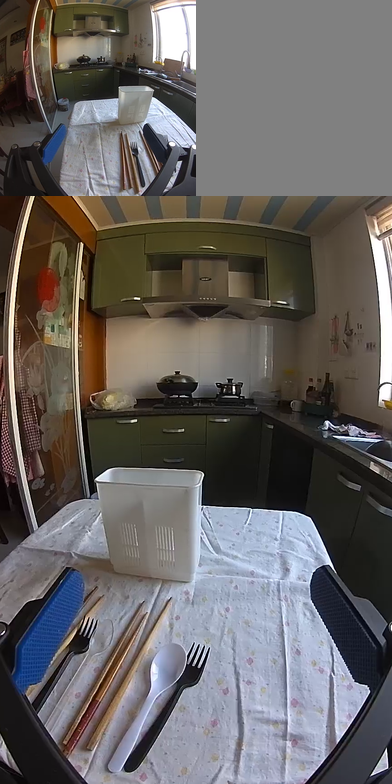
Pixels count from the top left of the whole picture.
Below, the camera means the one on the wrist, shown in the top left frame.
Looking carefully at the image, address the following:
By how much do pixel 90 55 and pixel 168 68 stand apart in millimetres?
1869

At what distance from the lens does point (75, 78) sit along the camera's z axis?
1867 mm

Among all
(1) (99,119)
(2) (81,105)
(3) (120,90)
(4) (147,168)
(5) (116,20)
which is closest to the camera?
(4) (147,168)

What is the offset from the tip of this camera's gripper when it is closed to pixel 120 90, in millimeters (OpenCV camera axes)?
(75, -63, 209)

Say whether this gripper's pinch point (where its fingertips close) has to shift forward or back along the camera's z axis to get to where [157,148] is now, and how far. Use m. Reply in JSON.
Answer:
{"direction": "back", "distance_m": 0.069}

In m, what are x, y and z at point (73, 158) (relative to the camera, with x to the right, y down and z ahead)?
(-0.083, 0.196, 0.250)

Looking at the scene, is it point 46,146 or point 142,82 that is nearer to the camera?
point 46,146

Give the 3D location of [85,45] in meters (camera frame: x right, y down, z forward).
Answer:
(-0.357, -1.348, 2.121)

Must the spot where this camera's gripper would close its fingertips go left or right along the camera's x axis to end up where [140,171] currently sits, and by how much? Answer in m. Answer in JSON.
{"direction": "right", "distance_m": 0.109}

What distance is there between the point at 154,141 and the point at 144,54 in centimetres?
206.4

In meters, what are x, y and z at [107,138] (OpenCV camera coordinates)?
(0.035, 0.154, 0.332)

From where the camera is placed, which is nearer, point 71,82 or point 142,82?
point 142,82

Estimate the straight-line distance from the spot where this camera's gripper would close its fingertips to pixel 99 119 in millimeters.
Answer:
318

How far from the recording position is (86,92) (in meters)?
2.08

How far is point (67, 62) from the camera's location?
219.0 cm

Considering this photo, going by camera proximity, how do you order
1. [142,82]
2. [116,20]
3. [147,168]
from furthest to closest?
1. [116,20]
2. [142,82]
3. [147,168]

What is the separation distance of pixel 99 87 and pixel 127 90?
1724 millimetres

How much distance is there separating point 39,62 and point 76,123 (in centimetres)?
114.6

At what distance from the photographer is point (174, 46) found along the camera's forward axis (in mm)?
981

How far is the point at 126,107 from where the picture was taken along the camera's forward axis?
0.36m

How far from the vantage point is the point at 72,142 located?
31.5 cm

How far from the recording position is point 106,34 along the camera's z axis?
6.459 feet

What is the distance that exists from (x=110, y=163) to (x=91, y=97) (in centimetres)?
195.1

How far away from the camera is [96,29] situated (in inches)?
63.62

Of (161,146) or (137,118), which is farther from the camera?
(137,118)

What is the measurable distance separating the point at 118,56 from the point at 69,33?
4.808 feet

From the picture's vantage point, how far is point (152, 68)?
1517 mm
